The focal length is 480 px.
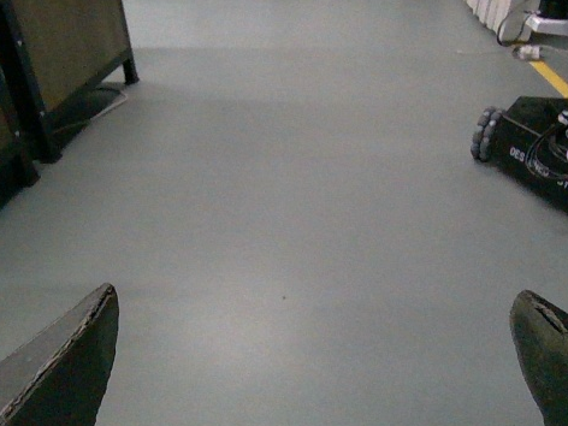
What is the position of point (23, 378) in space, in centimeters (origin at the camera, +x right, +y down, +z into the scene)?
(-3.9, 2.5, 7.1)

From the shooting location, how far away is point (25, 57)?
3.999ft

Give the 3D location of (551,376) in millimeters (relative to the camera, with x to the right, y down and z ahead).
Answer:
(48, 29, 88)

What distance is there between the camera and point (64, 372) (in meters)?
0.077

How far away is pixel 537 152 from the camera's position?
3.471ft

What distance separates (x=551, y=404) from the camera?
0.088 m

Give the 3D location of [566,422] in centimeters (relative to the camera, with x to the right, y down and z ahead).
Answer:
(4.9, 3.7, 8.5)

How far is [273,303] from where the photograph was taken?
0.861 meters

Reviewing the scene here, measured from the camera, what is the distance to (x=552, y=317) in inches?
3.50

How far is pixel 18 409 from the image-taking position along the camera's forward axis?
6.6cm

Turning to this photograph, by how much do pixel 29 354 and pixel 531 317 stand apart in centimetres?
9.0

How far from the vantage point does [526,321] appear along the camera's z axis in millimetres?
96

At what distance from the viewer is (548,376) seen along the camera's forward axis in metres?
0.089
